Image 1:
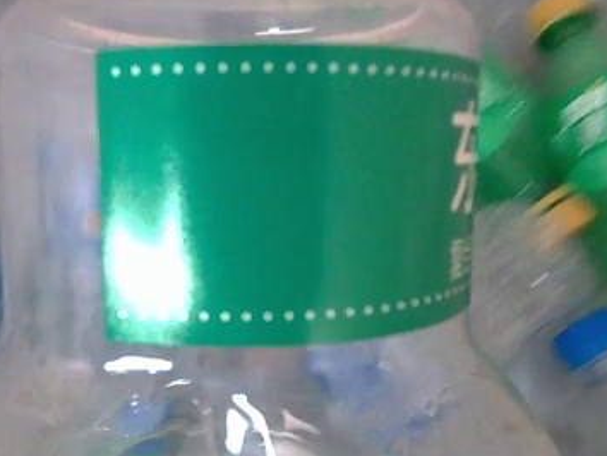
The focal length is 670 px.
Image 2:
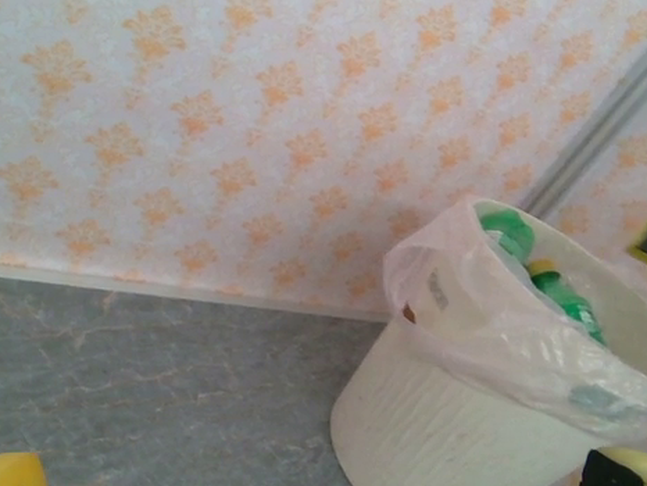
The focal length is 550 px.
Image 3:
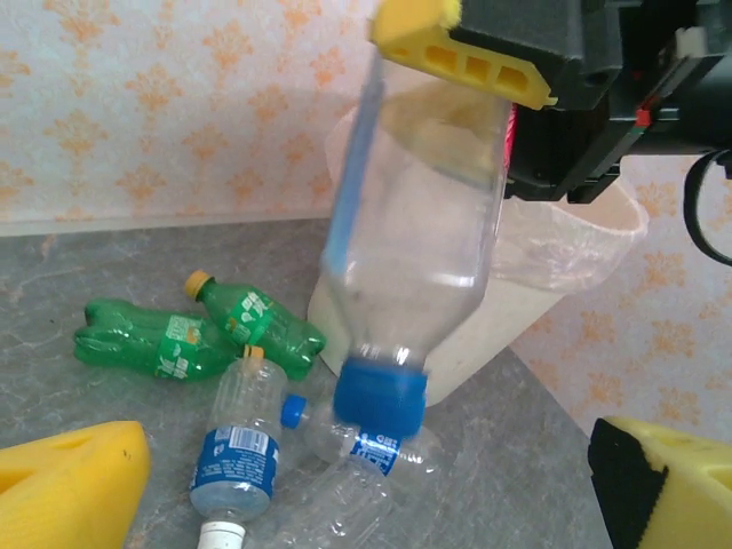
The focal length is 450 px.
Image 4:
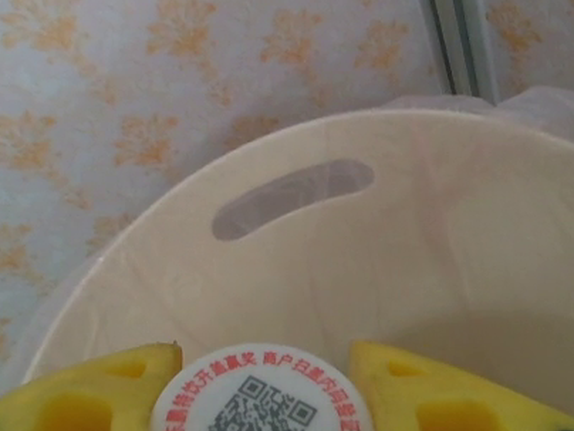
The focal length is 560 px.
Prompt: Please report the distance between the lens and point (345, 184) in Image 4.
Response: 28.8cm

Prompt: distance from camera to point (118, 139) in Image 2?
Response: 57.0cm

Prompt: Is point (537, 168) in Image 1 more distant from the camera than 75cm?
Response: No

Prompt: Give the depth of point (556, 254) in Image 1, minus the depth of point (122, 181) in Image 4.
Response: -15.5cm

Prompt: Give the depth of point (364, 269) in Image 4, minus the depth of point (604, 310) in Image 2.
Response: -29.1cm

